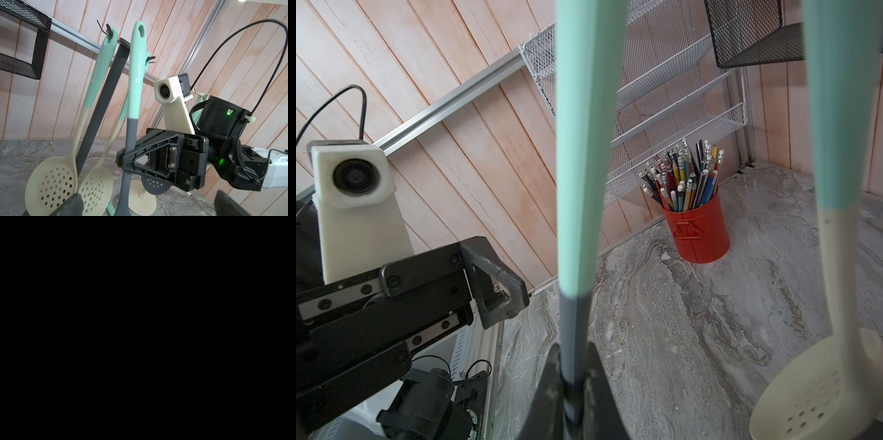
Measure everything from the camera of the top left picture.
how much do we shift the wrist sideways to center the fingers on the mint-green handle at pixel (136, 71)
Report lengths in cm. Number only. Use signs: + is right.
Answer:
-1.4
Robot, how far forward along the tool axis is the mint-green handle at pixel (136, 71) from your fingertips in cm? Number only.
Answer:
9.2
